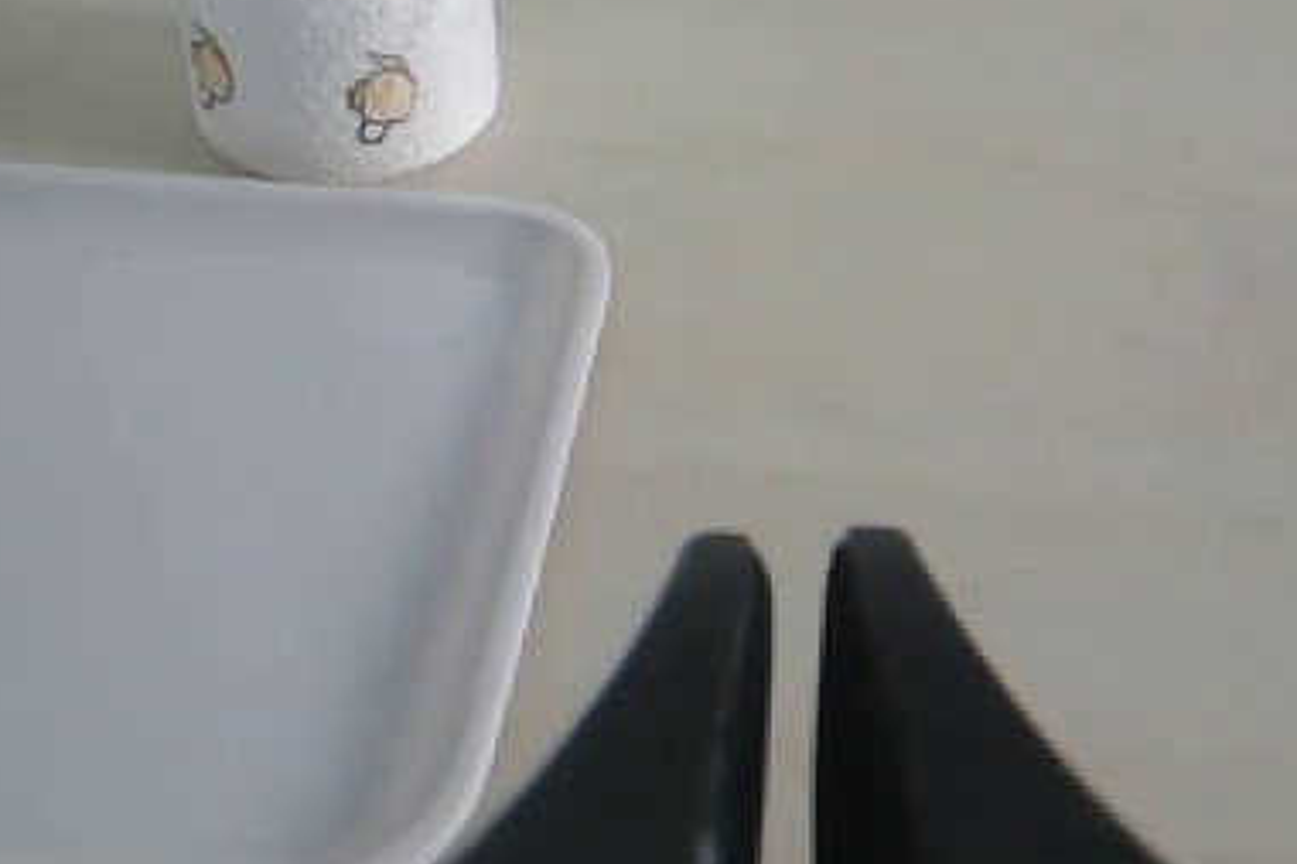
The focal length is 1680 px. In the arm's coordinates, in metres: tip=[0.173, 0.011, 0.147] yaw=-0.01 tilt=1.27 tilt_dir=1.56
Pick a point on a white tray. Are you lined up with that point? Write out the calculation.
White tray: pixel (141, 486)
Going straight down, the gripper lands: below the image
Error right in the image ≈ -0.136 m
Error up in the image ≈ 0.171 m
Image right, in the arm's axes = (cos(yaw), sin(yaw)) = (cos(-0.01), sin(-0.01)) = (1.000, -0.010)
Image up, in the arm's axes = (-sin(yaw), cos(yaw)) = (0.010, 1.000)
Move = error right × image right + error up × image up = -0.136 × (1.000, -0.010) + 0.171 × (0.010, 1.000) = (-0.134, 0.172) m
Target = tip + move = (0.173, 0.011) + (-0.134, 0.172) = (0.039, 0.183) m
Distance to move = √((-0.134)² + 0.172²) = 0.218 m
Lined up (within 0.02 m)? 0.218 ≥ 0.02, so no
